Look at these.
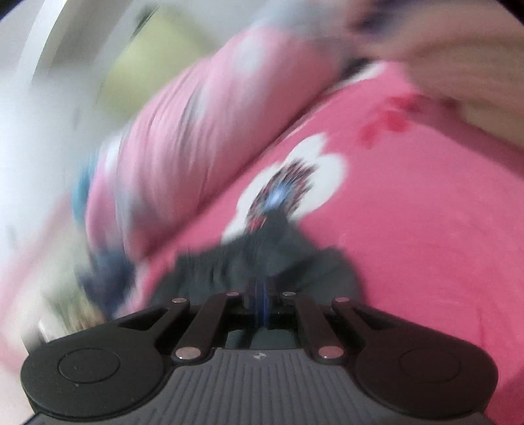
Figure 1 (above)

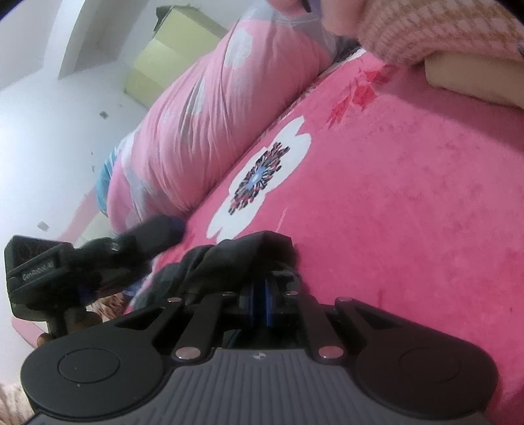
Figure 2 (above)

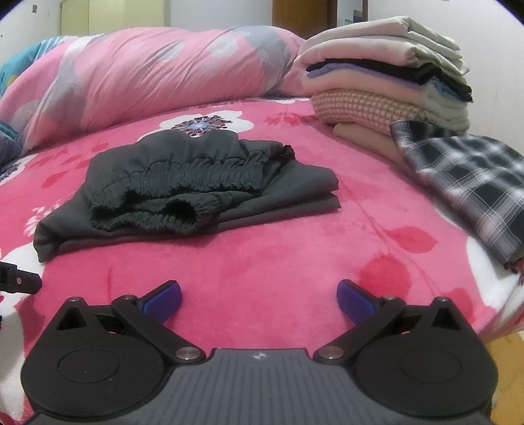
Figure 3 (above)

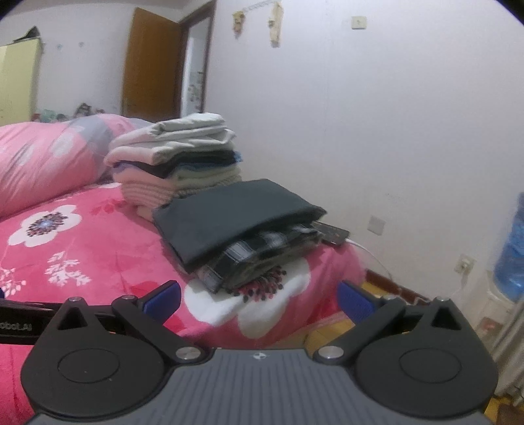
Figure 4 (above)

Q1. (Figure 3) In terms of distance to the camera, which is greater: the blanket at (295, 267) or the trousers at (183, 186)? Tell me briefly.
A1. The trousers is farther.

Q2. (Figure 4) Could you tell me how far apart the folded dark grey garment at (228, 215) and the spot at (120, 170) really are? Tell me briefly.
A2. Estimated: 38.4 centimeters.

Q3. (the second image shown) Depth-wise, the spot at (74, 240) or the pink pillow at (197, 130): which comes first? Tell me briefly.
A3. Going with the pink pillow at (197, 130).

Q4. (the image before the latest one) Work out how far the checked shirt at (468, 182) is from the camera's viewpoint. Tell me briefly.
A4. Maybe 20.3 centimeters.

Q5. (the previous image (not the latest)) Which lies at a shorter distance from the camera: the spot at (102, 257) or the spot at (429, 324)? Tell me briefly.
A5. The spot at (429, 324) sits closer.

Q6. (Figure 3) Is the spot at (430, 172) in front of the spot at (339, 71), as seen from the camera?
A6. Yes

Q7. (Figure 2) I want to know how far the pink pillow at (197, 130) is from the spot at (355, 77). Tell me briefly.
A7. That's roughly 37.3 centimeters.

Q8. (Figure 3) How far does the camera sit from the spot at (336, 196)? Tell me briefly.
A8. I'd estimate 22.5 centimeters.

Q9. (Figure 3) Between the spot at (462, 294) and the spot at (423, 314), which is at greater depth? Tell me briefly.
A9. The spot at (462, 294) is farther.

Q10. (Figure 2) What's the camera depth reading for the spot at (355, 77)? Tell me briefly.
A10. Roughly 32.6 centimeters.

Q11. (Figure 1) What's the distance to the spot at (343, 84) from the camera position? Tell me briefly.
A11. The spot at (343, 84) sits about 45.8 centimeters away.

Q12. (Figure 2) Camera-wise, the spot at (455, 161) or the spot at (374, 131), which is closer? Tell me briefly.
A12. The spot at (455, 161).

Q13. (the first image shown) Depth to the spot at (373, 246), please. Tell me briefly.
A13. About 18.9 centimeters.

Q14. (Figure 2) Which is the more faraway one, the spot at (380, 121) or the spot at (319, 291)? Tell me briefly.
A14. The farther one is the spot at (380, 121).

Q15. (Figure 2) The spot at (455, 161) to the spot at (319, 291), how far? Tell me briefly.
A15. About 10.9 centimeters apart.

